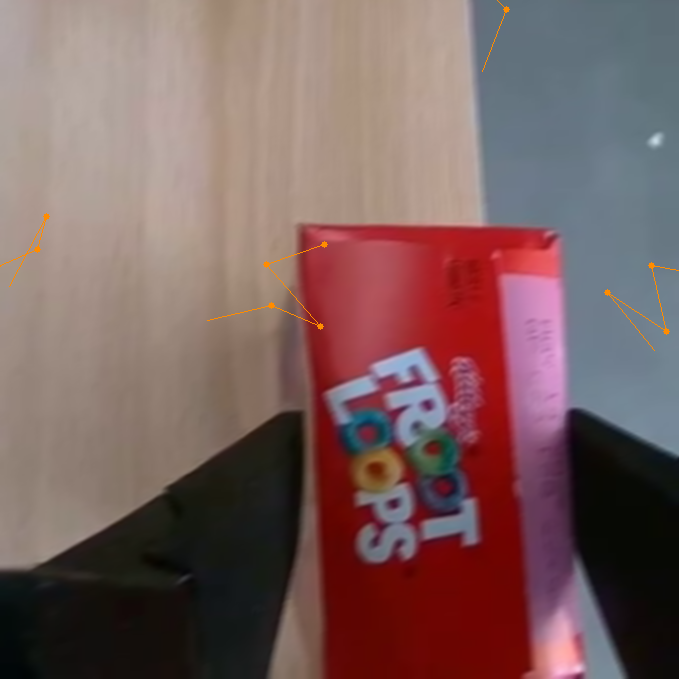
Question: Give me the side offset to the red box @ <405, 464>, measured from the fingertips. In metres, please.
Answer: Probably 0.006 metres left.

